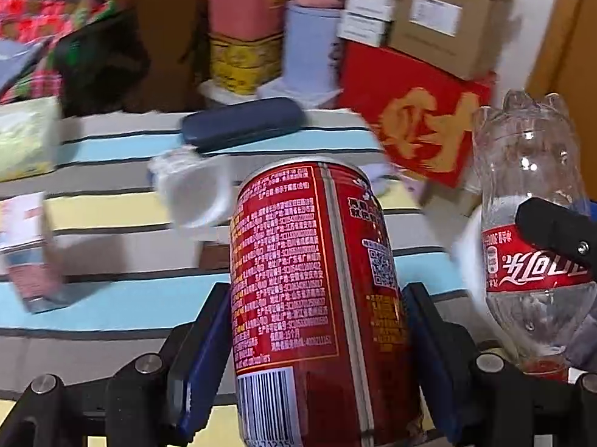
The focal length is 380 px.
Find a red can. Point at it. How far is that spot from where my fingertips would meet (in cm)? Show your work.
Where the fingertips would meet: at (320, 290), depth ≈ 13.1 cm
Red can: at (320, 303), depth ≈ 8.5 cm
Forward = object depth − fingertip depth = 8.5 − 13.1 = -4.6 cm
Right of the fingertips ≈ 0.0 cm
Down from the fingertips ≈ -0.9 cm
Total distance = √(forward² + right² + down²) = √((-4.6)² + 0.0² + (-0.9)²) = 4.7 cm
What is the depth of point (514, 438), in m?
0.051
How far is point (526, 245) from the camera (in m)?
0.139
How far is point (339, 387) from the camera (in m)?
0.075
